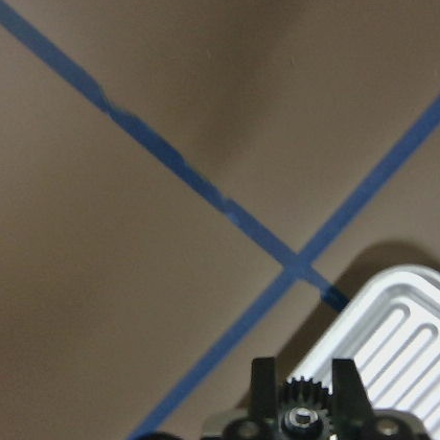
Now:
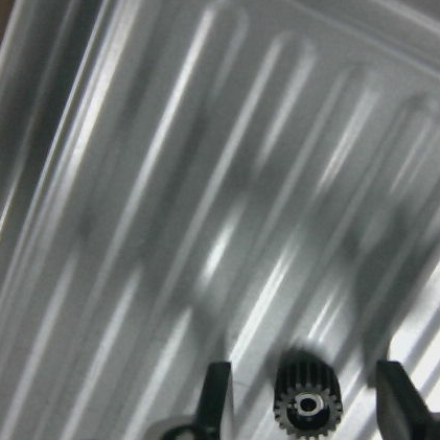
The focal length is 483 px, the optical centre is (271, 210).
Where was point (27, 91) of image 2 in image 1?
[307, 326]
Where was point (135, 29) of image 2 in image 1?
[371, 307]
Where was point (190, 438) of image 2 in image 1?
on the gripper
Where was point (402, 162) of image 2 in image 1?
out of view
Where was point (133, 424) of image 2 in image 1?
out of view
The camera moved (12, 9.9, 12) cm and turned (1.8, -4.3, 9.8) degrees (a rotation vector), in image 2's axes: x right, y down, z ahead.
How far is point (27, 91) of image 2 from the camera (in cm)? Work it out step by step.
Match in image 1: (307, 326)
Lens distortion: small
With the camera's turn undone = (307, 326) rotated by (-1.8, 4.3, -9.8) degrees = (365, 332)
Disparity in x = 365 − 27 = 338 px
Pixels from centre = 365 − 271 = 94 px
Depth = (focal length × move right − pixels from centre × move ahead) / disparity = (483 × 12 − 94 × 12) / 338 = (5796 − 1128) / 338 = 4668 / 338 = 13.8 cm
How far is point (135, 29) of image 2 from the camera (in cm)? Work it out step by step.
Match in image 1: (371, 307)
Lens distortion: small
With the camera's turn undone = (371, 307) rotated by (-1.8, 4.3, -9.8) degrees = (427, 303)
Disparity in x = 427 − 135 = 292 px
Pixels from centre = 427 − 271 = 156 px
Depth = (focal length × move right − pixels from centre × move ahead) / disparity = (483 × 12 − 156 × 12) / 292 = (5796 − 1872) / 292 = 3924 / 292 = 13.4 cm
